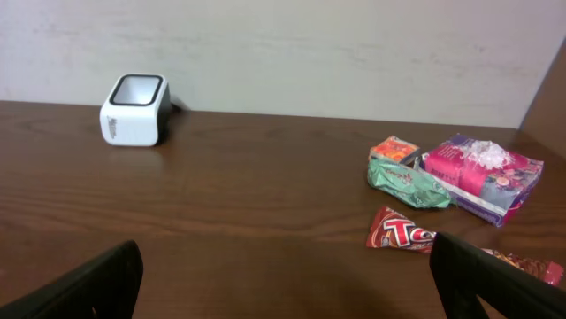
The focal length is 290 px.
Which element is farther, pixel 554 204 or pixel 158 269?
pixel 554 204

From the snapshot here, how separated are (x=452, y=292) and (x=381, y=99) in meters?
0.571

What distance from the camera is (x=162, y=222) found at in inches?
13.02

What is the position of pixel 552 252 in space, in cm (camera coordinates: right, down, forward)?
(31.4, 10.9, 32.9)

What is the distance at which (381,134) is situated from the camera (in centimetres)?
57.5

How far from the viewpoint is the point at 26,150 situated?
0.438 metres

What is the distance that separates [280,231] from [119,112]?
11.96 inches

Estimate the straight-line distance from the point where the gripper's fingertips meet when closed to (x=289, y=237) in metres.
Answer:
0.235

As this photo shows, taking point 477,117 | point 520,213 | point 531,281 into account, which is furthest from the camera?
point 477,117

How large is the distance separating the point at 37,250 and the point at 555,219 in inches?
24.47

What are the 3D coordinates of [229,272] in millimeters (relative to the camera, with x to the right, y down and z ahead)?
(-50, 111, 280)

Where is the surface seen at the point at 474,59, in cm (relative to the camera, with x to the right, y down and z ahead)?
(38.9, -19.7, 57.0)

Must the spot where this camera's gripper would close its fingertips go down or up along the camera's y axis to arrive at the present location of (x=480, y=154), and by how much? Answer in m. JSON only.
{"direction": "up", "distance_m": 0.040}

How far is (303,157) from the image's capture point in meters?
0.476

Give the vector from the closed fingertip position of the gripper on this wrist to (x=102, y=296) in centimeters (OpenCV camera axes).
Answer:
(-4.7, 0.2, -1.9)

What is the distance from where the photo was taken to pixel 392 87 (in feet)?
1.948

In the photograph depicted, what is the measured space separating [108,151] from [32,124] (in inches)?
7.44

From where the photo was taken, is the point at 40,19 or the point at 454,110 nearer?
the point at 40,19

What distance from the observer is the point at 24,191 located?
360 mm

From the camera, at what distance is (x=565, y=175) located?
48.1 centimetres

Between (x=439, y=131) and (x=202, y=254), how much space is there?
0.546 m

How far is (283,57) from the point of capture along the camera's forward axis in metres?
0.555

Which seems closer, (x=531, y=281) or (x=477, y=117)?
(x=531, y=281)

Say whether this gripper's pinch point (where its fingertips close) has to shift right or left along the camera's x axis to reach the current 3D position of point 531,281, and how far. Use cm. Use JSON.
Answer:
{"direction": "right", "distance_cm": 5.6}

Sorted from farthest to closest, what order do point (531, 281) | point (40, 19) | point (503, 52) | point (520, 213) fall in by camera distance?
point (503, 52), point (40, 19), point (520, 213), point (531, 281)

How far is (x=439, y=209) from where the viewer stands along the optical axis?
382mm

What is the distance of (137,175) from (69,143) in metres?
0.164
